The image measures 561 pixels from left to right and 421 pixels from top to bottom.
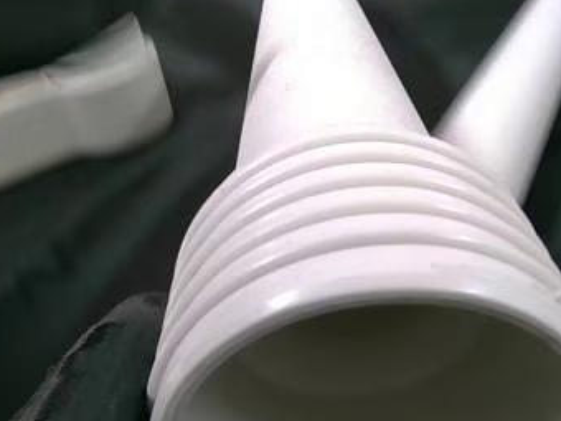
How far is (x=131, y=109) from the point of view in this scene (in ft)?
1.082

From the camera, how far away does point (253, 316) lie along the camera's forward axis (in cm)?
5.6

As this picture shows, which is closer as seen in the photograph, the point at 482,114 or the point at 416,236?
the point at 416,236

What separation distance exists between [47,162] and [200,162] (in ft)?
0.255

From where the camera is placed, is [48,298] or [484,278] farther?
[48,298]

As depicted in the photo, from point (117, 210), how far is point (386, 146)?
0.237m

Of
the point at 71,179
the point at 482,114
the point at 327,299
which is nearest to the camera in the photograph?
the point at 327,299

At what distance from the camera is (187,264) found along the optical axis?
73 millimetres

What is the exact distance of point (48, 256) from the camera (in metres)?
0.274

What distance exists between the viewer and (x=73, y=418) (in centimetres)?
6.2

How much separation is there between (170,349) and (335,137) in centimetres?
2.8

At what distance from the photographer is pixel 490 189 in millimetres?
71

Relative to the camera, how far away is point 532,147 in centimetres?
22.5

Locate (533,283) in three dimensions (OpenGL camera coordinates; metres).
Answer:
(0.023, -0.007, -0.060)

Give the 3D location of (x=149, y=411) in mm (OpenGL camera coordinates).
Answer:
(-13, -20, -66)

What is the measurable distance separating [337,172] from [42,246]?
0.239 meters

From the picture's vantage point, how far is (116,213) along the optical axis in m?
0.292

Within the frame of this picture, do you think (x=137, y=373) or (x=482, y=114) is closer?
(x=137, y=373)

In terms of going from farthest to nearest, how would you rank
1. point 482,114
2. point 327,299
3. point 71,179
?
point 71,179, point 482,114, point 327,299

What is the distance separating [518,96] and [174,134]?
0.172m

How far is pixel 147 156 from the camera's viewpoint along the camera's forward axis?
0.328 m

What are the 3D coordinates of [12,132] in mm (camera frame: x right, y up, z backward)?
(-124, 35, -316)
